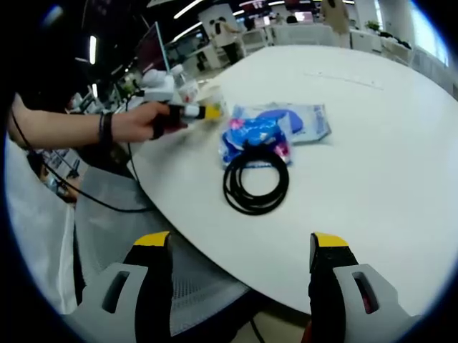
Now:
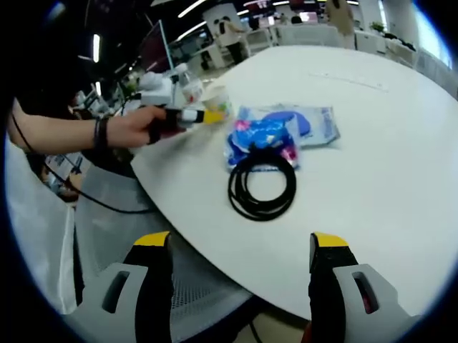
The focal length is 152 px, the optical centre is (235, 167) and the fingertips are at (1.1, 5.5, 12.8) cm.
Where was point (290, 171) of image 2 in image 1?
[283, 167]
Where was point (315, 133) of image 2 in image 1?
[307, 130]
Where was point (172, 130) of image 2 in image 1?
[175, 126]
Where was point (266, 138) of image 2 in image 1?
[259, 135]
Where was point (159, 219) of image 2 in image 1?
[158, 217]
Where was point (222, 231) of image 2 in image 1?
[218, 226]
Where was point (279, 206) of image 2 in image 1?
[272, 200]
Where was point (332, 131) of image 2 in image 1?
[324, 128]
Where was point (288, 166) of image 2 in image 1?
[281, 162]
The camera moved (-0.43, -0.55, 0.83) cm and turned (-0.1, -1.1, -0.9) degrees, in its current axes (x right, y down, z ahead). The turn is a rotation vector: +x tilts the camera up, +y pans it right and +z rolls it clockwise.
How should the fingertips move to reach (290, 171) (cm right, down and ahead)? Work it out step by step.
Match in image 1: (283, 167)
Lens distortion: small
With the camera's turn undone = (283, 167) rotated by (0.1, 1.1, 0.9) degrees = (286, 168)
Disparity in x = 286 - 290 = -4 px, too small to triangulate
Estimated depth ≈ 21.3 cm
Right of the camera ≈ 8.1 cm
Down from the camera ≈ 0.5 cm
From the fingertips = (right, down, depth) - fingertips = (8.1, 0.5, 21.3) - (1.1, 5.5, 12.8) = (7.0, -5.0, 8.5) cm
Is that point where the fingertips would close? no
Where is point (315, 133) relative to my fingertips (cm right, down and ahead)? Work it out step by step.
Match in image 1: (307, 130)
Lens distortion: too large to triangulate
Estimated depth ≈ 23.8 cm
Right of the camera ≈ 14.2 cm
Down from the camera ≈ -6.1 cm
From the fingertips = (right, down, depth) - fingertips = (14.2, -6.1, 23.8) - (1.1, 5.5, 12.8) = (13.1, -11.6, 11.0) cm
Is that point where the fingertips would close? no
